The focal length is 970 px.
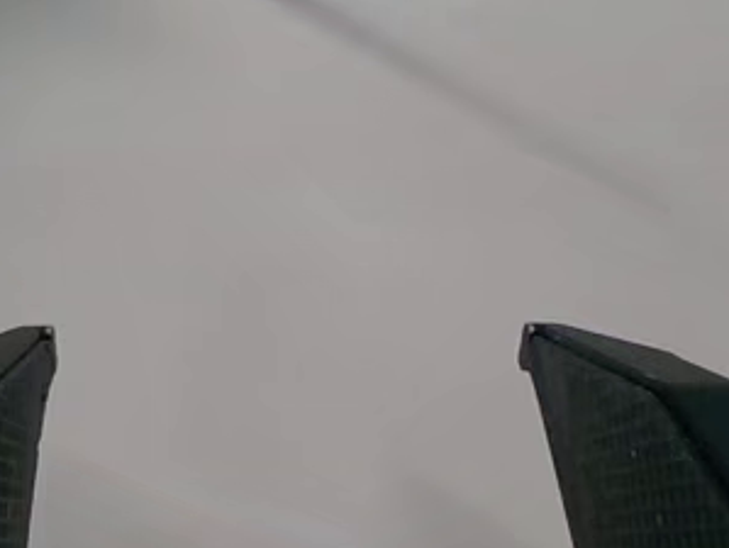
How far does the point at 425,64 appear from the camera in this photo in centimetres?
20.4

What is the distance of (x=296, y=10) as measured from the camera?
0.200 meters

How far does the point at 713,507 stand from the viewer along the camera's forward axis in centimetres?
7.3

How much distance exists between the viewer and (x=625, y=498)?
0.280 ft

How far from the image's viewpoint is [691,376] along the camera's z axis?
3.34 inches

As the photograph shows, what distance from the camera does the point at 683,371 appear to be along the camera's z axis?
0.281ft

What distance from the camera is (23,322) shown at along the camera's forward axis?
0.114 meters

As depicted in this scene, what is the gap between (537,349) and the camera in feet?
0.338
